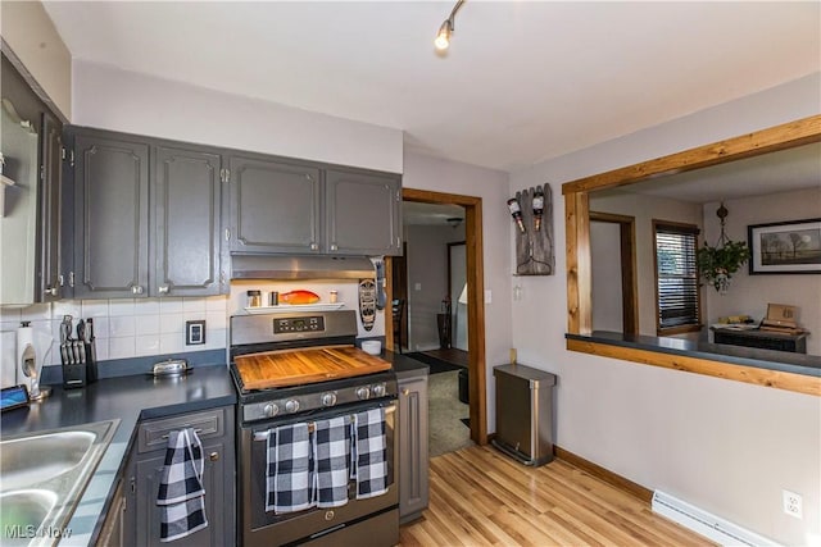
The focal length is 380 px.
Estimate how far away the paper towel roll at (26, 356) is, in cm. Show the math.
Endpoints: (25, 321), (27, 384)
True size ≈ 26.9 cm
Apparent size = √((27 - 25)² + (384 - 321)²) = 63 px
Depth = focal length × true size / apparent size = 380 × 26.9 / 63 = 162.3 cm
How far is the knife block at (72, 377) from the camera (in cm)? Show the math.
Endpoints: (62, 375), (87, 375)
True size ≈ 11.9 cm
Apparent size = 87 - 62 = 25 px
Depth = focal length × true size / apparent size = 380 × 11.9 / 25 = 180.9 cm
